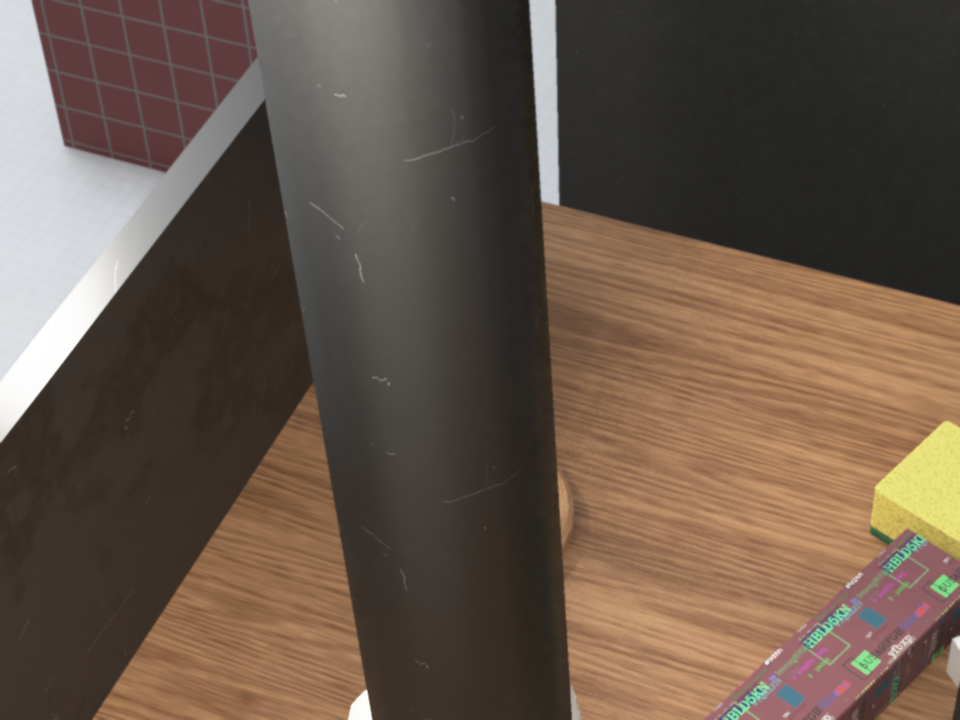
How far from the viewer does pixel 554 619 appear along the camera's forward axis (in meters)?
0.845

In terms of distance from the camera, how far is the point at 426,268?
678 mm

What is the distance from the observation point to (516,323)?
28.22 inches

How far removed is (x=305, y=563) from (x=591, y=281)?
27.6 cm

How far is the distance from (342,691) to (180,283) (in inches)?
9.10

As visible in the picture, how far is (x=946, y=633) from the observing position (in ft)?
3.758

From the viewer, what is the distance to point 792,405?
1.286 m

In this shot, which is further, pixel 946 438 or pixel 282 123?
pixel 946 438

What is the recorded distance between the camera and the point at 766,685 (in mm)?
1100

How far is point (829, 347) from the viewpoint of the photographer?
1318 millimetres

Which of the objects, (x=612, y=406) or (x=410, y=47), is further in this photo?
(x=612, y=406)

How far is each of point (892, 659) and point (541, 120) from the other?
1.710 m

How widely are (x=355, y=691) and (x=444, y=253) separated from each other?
0.524m

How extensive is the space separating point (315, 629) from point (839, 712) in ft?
0.936

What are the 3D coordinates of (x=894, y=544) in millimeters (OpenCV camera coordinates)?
(219, 98, 1161)

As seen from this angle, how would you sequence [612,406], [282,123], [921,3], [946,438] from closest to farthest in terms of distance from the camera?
[282,123], [946,438], [612,406], [921,3]

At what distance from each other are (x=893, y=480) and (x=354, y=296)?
0.569 meters

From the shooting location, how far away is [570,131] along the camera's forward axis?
5.587ft

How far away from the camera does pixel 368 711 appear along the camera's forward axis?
0.984 m

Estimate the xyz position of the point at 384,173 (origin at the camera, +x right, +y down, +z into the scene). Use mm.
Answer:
(-28, -55, 651)

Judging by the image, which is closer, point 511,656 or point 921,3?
point 511,656

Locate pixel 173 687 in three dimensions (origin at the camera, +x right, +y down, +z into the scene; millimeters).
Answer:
(-162, 173, 1161)

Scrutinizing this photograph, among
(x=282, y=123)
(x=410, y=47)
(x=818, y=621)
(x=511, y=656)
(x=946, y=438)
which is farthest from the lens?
(x=946, y=438)
